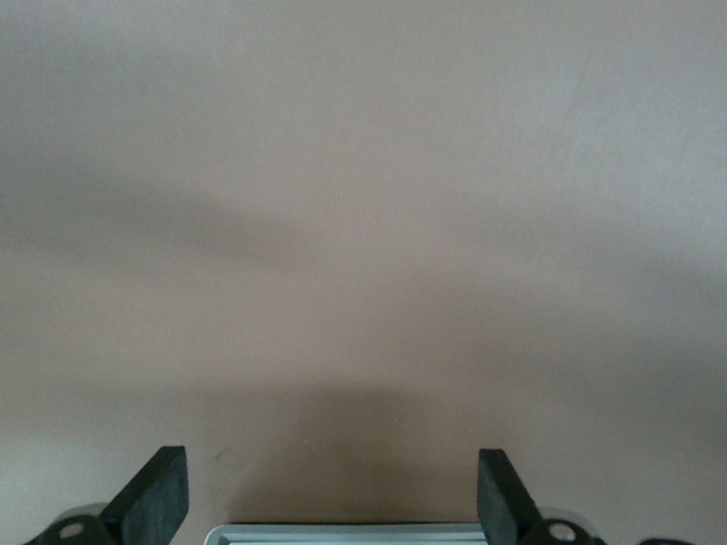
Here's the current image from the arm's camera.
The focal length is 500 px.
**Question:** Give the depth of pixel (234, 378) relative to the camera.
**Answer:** approx. 40.6 centimetres

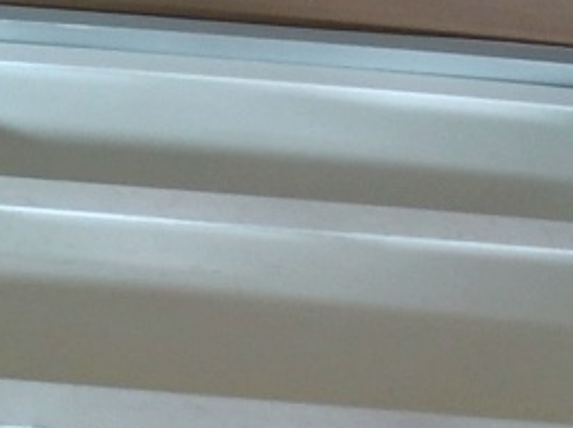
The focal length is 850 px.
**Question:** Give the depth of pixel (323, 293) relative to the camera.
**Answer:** approx. 23.2 centimetres

